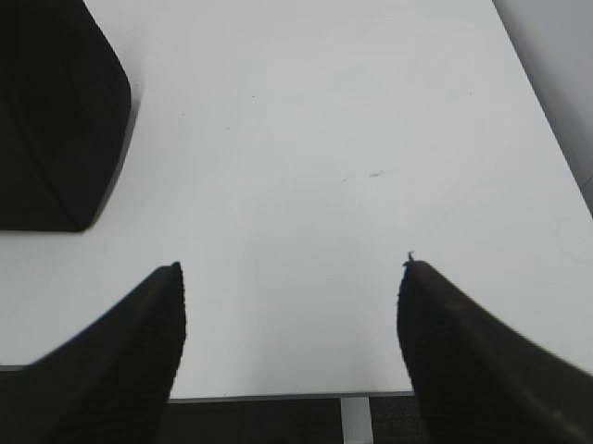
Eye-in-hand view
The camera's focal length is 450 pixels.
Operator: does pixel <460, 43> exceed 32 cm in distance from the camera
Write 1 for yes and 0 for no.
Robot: 1
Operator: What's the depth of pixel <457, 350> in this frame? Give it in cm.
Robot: roughly 8.5 cm
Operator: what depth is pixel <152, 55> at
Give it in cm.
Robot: roughly 48.2 cm
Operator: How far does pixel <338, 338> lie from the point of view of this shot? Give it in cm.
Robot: roughly 32.2 cm
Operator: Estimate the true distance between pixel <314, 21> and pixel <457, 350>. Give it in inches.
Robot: roughly 19.6 in
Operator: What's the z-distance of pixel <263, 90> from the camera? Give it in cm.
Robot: roughly 45.8 cm
